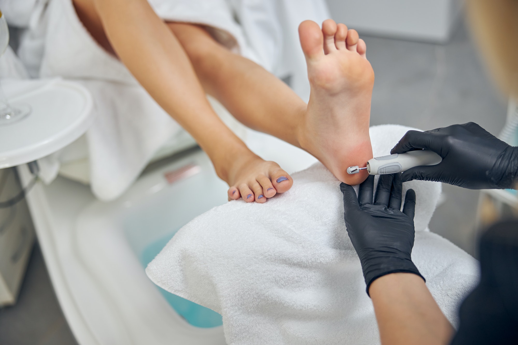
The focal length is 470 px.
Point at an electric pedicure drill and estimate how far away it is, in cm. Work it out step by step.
Pixel: (397, 162)
Opposite edges: (347, 170), (439, 156)
Apparent size = sqrt((439 - 347)^2 + (170 - 156)^2) = 93 px
True size ≈ 13.6 cm
Distance from the camera = focal length * true size / apparent size = 470 * 13.6 / 93 = 68.7 cm
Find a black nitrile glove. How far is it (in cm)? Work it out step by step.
Pixel: (381, 226)
Opposite edges: (373, 175), (388, 273)
Apparent size = sqrt((388 - 373)^2 + (273 - 175)^2) = 99 px
True size ≈ 13.9 cm
Distance from the camera = focal length * true size / apparent size = 470 * 13.9 / 99 = 66.0 cm
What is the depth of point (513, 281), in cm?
46.5
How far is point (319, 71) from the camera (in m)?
0.664
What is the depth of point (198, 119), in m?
0.855
